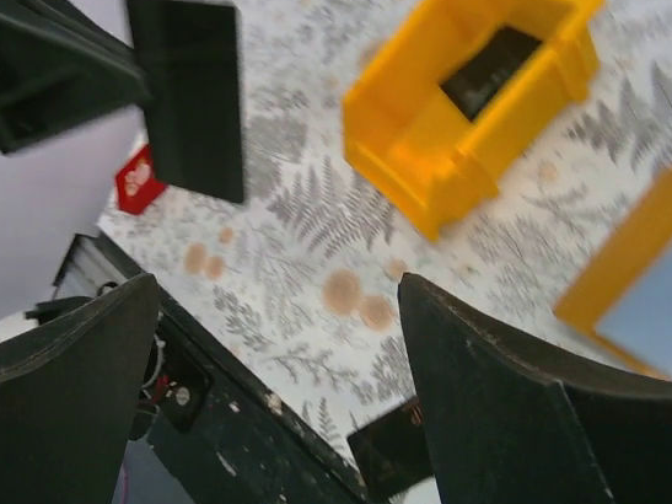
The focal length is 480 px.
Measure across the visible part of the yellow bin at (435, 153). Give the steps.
Physical size ≈ 13.1 cm
Opposite edges: (407, 17), (535, 137)
Size in the image = √((535 - 407)² + (137 - 17)²) = 175 px
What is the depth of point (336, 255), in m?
0.45
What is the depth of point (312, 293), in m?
0.45
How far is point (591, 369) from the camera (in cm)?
7.9
